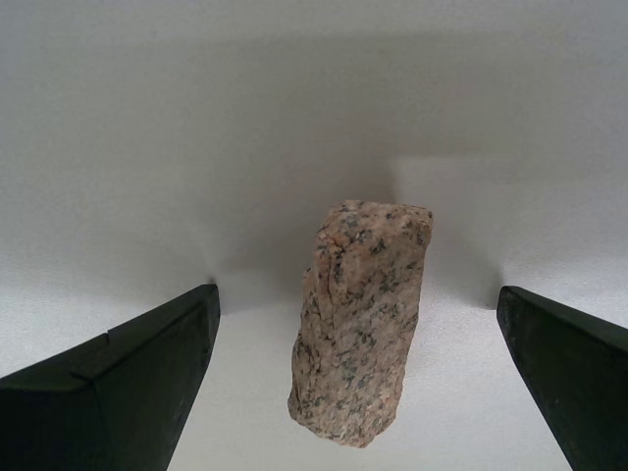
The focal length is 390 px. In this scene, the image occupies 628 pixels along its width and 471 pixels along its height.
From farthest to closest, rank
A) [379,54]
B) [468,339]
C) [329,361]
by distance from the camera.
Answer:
[468,339] > [379,54] > [329,361]

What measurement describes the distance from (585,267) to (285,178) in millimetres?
88

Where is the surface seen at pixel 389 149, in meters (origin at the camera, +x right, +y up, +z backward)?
(0.018, 0.024, -0.099)

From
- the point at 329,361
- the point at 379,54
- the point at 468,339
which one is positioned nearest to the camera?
the point at 329,361

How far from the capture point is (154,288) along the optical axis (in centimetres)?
11.2

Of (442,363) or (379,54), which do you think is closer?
(379,54)

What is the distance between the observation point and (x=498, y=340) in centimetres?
11.6

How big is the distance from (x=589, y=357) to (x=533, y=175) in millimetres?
48

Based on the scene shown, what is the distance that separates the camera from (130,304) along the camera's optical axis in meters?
0.113

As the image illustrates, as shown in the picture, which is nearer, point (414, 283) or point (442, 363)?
point (414, 283)

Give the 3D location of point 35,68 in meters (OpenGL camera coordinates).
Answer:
(-0.070, 0.043, -0.094)

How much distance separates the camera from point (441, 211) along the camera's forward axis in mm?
104

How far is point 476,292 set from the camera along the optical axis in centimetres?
11.1

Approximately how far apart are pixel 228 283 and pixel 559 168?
9.5 cm

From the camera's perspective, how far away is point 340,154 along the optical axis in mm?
100

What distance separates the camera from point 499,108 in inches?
3.77

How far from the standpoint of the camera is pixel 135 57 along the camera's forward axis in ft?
0.305

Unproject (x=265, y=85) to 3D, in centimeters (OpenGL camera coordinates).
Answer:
(-1.4, 3.8, -9.5)

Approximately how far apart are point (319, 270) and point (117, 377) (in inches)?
1.51

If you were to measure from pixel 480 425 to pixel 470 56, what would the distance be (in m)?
0.112

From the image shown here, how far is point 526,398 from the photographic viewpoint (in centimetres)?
12.2
